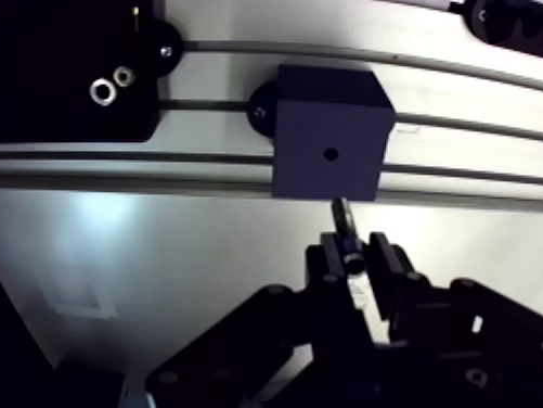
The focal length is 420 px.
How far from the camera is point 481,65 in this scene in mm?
295

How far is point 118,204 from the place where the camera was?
14.76 inches

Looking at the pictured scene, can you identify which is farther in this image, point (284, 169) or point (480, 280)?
point (480, 280)

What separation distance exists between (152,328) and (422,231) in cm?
34.3

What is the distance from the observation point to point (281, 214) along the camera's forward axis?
1.253ft

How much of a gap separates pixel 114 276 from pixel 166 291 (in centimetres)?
6.1

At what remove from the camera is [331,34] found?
0.289 meters

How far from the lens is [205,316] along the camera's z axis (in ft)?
1.560

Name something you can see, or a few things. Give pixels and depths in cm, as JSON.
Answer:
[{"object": "dark block", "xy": [326, 118], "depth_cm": 25.6}, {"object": "slotted table", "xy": [147, 250], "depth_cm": 41.1}]

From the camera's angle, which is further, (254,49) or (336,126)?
(254,49)

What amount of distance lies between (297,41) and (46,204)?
0.939 ft

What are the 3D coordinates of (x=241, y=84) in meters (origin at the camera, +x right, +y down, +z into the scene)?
(-0.024, -0.094, 0.316)

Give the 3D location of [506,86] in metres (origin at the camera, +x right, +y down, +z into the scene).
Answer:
(0.201, -0.101, 0.305)

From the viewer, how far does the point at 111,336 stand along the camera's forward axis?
512mm

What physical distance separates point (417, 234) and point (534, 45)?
0.709ft

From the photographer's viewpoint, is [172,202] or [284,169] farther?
[172,202]

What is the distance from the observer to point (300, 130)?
0.858 ft

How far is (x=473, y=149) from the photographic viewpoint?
0.344m
